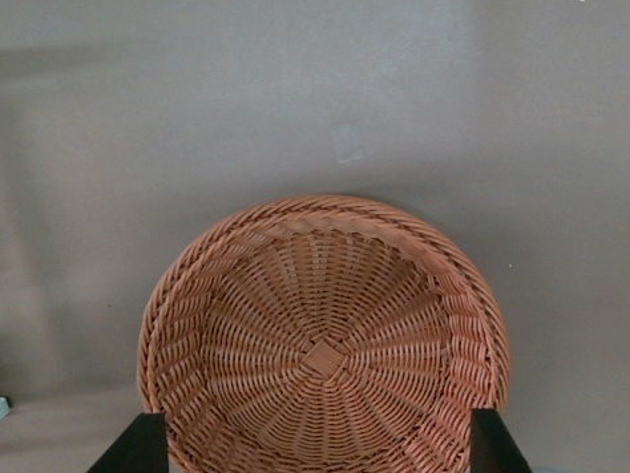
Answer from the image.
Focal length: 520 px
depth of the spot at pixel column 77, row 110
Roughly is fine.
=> About 43 cm from the camera.
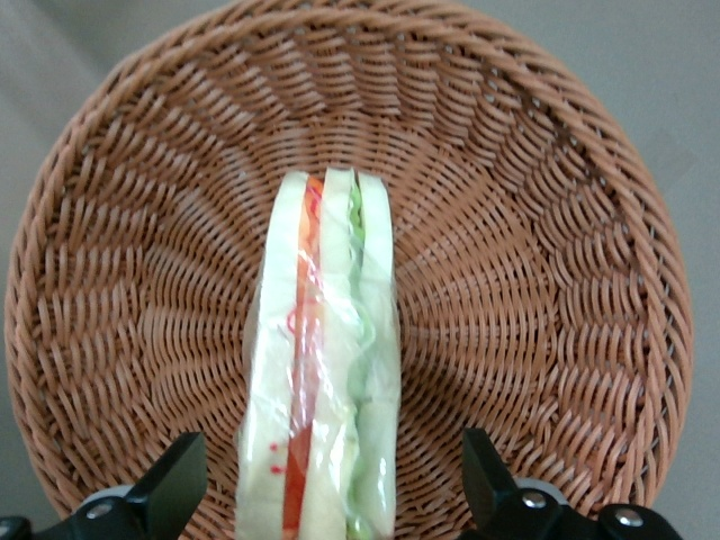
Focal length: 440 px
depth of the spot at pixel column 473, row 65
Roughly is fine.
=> About 18 cm from the camera.
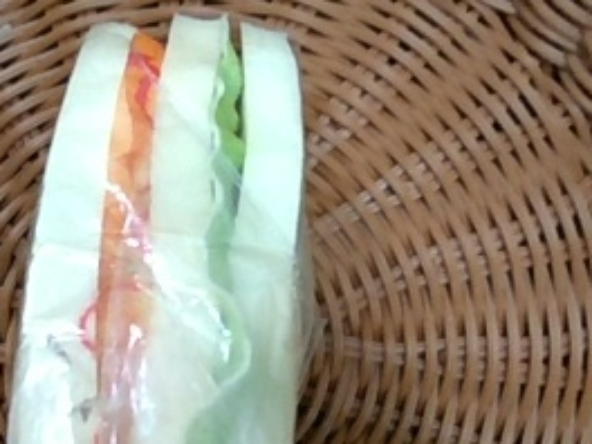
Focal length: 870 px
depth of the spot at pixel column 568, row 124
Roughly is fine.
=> About 22 cm from the camera.
